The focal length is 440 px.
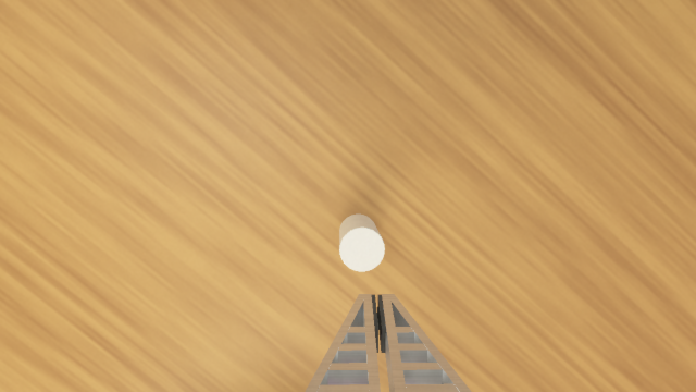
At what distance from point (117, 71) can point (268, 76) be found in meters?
0.08

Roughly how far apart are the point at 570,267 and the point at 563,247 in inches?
0.51

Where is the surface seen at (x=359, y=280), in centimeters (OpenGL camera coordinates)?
(0.7, -5.1, -26.3)

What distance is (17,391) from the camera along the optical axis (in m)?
0.27

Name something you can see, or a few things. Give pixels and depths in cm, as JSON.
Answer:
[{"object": "cylinder", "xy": [360, 243], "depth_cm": 21.5}]

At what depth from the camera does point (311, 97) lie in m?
0.25

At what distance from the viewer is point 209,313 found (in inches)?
10.34

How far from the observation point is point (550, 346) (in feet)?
0.89

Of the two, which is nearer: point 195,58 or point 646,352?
point 195,58

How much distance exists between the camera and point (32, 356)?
0.26 m

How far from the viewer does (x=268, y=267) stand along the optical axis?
26.1cm

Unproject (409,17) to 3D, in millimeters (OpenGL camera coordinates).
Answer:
(35, 101, -247)

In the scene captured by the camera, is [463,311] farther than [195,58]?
Yes

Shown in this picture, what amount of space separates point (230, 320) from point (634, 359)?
252mm

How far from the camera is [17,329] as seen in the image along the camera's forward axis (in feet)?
0.86

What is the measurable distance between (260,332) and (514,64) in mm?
218

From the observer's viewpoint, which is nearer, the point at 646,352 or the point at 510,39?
the point at 510,39

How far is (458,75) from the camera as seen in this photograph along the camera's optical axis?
9.89 inches
